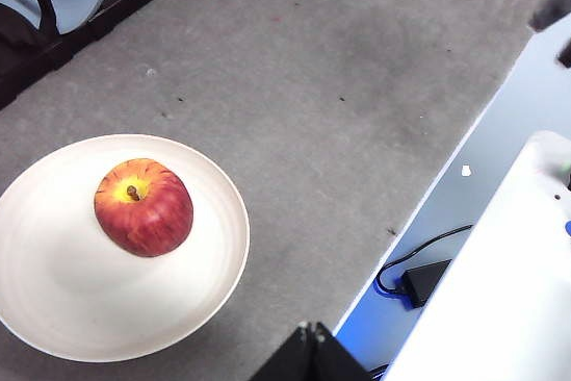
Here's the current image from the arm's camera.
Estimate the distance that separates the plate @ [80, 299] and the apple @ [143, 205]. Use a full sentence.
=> distance from the plate @ [80, 299] to the apple @ [143, 205] is roughly 9.5 centimetres
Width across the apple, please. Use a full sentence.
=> The apple is approximately 7.6 centimetres in width.
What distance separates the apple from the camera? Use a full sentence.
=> The picture puts the apple at a depth of 34.8 centimetres.
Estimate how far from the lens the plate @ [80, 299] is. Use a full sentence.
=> The camera is separated from the plate @ [80, 299] by 37.2 centimetres.
